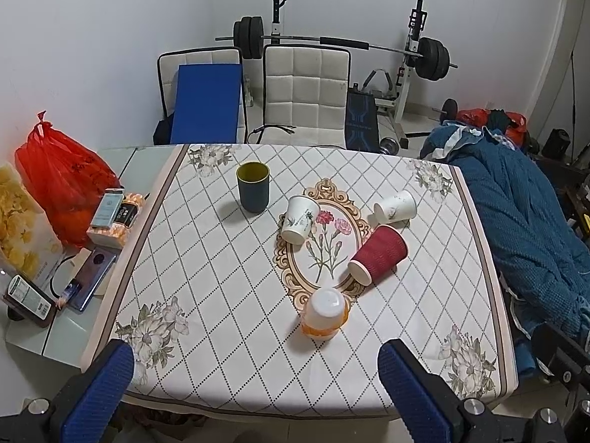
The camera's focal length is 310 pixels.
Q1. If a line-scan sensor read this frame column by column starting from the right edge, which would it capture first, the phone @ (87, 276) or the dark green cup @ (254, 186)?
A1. The dark green cup.

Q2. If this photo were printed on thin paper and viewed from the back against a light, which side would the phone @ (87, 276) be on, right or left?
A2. Right.

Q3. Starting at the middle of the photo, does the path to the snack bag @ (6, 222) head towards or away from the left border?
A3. Towards.

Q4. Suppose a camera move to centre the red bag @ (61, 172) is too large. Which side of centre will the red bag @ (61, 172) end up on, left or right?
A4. Right.

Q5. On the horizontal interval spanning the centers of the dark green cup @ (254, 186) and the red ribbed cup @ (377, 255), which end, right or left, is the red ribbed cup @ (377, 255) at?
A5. Right.

